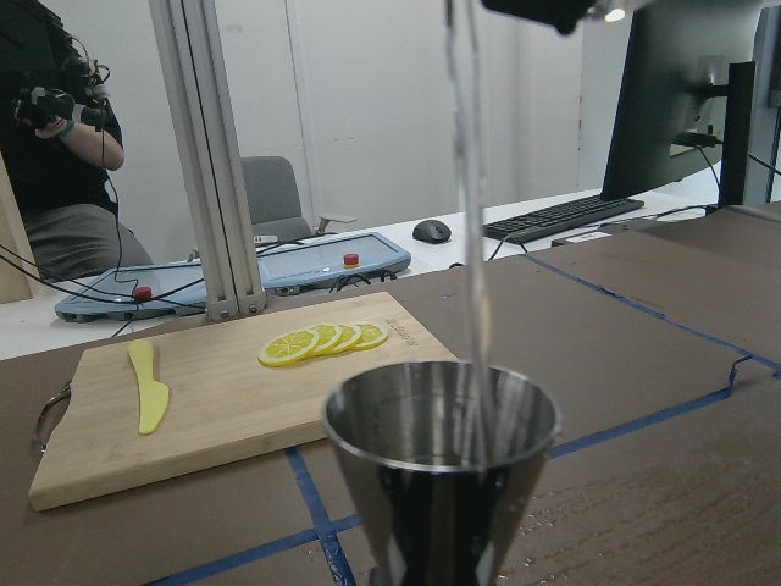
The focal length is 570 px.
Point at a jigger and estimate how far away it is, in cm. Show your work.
Pixel: (441, 512)
Opposite edges: (343, 473), (538, 473)
Size in the image = 538 - 343 = 195 px
True size ≈ 3.8 cm
Distance = focal length × true size / size in the image = 570 × 3.8 / 195 = 11.1 cm
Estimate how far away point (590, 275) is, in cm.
71.4
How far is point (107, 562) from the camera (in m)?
0.331
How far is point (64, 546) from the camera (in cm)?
34.6
